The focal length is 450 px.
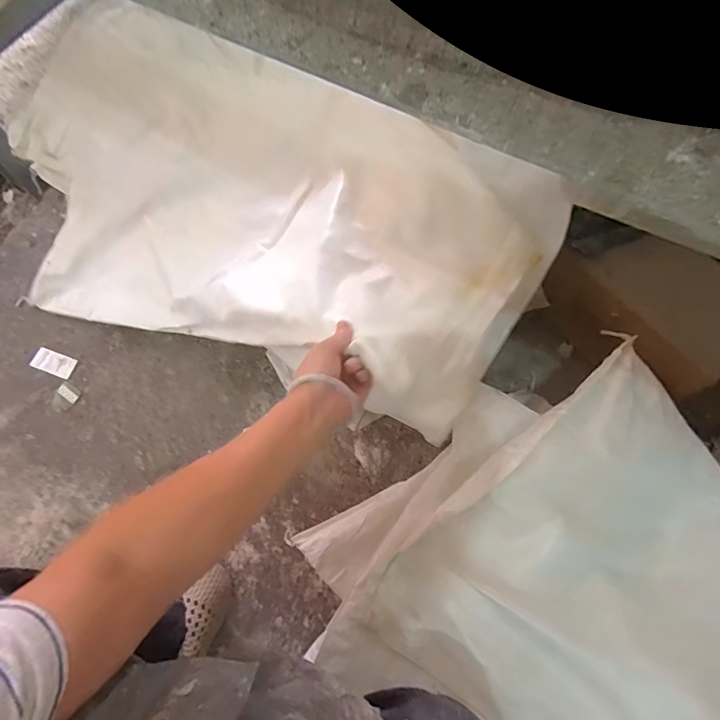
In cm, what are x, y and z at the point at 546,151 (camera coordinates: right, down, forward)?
(7.9, -8.7, 20.2)

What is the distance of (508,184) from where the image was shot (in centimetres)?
55.6

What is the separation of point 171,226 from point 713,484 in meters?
0.868

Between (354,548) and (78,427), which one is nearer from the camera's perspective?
(354,548)

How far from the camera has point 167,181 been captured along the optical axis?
787 millimetres

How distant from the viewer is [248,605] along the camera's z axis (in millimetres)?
617

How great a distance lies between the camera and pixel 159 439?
724 mm

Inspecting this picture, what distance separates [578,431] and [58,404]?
798 millimetres

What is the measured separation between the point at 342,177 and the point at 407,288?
22.2 cm

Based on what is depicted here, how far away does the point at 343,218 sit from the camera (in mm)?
613

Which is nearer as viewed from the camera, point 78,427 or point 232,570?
point 232,570

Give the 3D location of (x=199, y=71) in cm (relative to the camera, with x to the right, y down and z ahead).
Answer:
(-26.9, -47.6, 78.4)

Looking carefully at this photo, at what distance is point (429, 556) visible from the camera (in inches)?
19.16

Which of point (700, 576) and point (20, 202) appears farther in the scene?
point (20, 202)

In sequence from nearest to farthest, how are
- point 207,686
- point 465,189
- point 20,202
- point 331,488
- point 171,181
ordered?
point 207,686 → point 465,189 → point 331,488 → point 171,181 → point 20,202

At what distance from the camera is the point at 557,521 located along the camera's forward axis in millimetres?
486

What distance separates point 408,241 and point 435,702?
0.494 metres

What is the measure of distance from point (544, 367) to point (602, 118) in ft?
2.049

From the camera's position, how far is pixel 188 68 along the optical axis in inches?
30.88

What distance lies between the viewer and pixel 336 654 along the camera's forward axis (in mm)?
462

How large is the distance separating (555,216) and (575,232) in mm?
139

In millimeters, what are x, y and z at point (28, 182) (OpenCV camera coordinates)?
(-745, -391, 1015)

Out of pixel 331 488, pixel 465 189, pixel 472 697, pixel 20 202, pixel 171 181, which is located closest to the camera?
pixel 472 697
